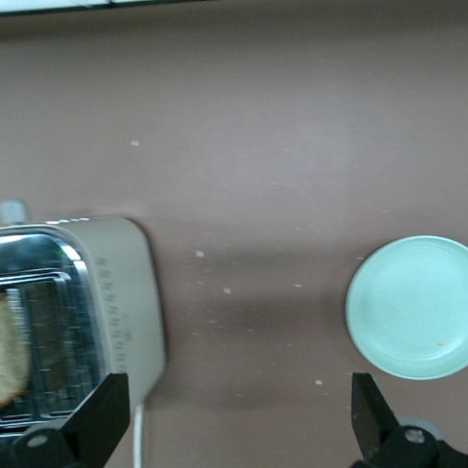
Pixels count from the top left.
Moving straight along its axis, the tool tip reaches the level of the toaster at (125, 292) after 271 millimeters.
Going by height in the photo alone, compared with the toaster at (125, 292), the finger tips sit lower.
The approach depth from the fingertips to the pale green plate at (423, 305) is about 350 millimeters.
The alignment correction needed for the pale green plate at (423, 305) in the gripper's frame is 227 millimeters to the right and 62 millimeters down.
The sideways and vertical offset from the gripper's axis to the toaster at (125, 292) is 153 millimeters to the left and 25 millimeters down.
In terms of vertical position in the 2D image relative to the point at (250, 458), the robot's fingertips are further up.
